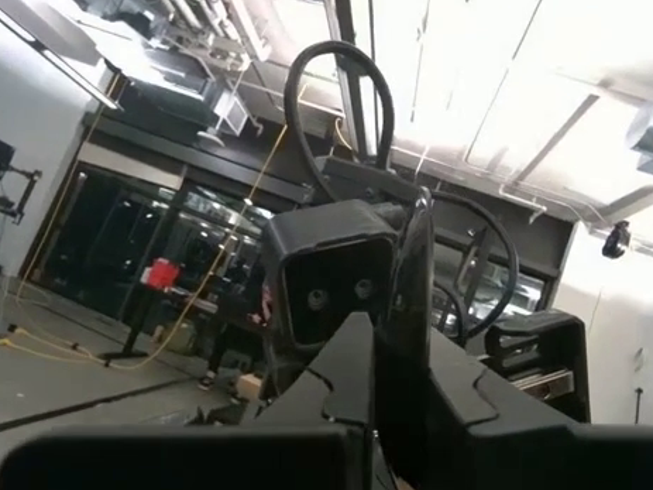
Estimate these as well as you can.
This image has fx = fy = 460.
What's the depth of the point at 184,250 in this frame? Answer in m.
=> roughly 5.03 metres
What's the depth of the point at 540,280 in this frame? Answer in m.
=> roughly 4.74 metres
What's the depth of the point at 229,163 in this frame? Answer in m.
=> roughly 5.24 metres
